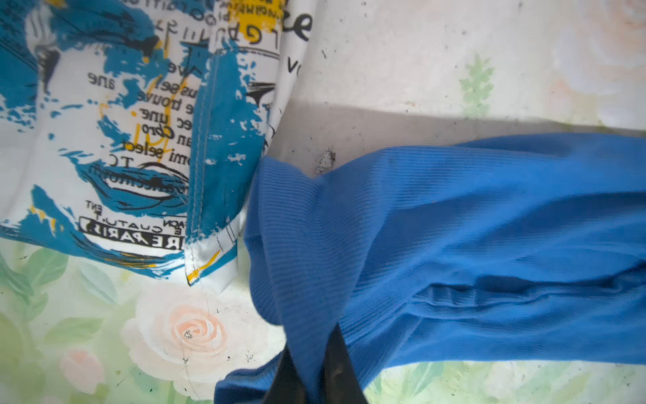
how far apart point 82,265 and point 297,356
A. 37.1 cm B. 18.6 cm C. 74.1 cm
B.
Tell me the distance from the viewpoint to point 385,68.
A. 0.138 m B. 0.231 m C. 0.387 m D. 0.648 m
A.
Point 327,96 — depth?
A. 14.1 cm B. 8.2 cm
A.
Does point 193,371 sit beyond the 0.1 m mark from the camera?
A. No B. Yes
B.
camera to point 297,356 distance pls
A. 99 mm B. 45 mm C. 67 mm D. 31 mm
C.
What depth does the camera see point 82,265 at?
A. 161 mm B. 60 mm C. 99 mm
A.
